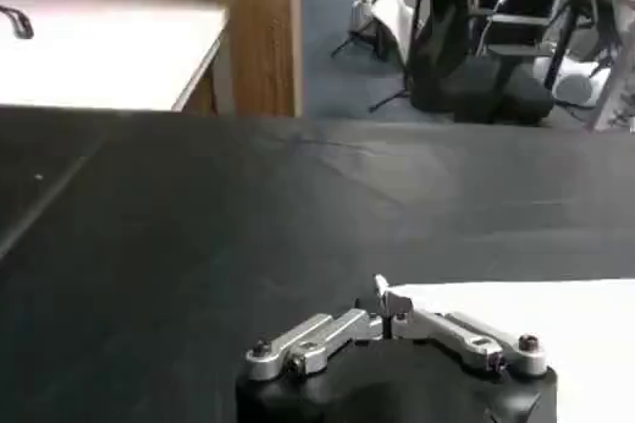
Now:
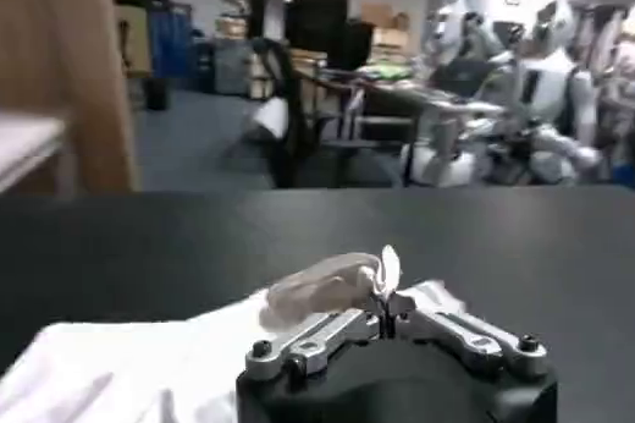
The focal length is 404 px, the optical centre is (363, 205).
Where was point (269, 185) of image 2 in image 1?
[384, 90]
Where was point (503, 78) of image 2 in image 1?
out of view
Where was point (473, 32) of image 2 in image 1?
out of view
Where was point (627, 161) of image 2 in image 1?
out of view
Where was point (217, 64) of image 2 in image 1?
out of view
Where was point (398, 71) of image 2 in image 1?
out of view
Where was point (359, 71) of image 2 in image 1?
out of view
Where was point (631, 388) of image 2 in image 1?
out of view
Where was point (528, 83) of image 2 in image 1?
out of view
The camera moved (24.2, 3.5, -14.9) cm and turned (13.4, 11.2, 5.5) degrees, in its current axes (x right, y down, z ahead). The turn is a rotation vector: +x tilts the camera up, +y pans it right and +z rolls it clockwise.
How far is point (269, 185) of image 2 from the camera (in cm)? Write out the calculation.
In image 1: (384, 90)
Lens distortion: small
With the camera's turn undone = (384, 90) rotated by (-13.4, -11.2, -5.5) degrees = (299, 189)
Parallax in x = 299 - 269 = 30 px
Pixels from centre = 299 - 363 = -64 px
Depth = (focal length × move right - pixels from centre × move ahead) / parallax = (404 × 24.2 - (-64) × (-14.9)) / 30 = (9776.8 - 953.6) / 30 = 8823.2 / 30 = 294.1 cm
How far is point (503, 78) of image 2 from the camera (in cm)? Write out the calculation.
In image 1: out of view, so can't triangulate
Estimated depth ≈ 209.8 cm
